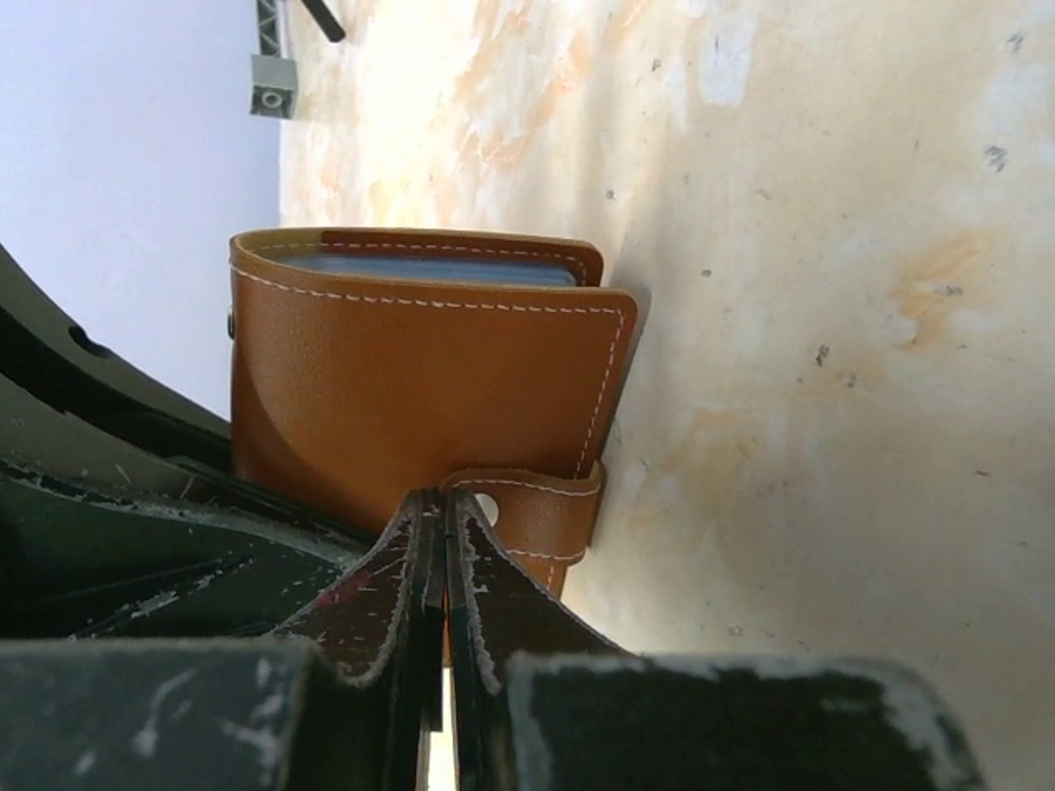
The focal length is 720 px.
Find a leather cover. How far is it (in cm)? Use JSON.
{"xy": [413, 385], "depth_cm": 13.6}
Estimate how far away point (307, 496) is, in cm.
14.8
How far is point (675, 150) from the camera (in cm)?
13.1
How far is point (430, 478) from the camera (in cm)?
14.9
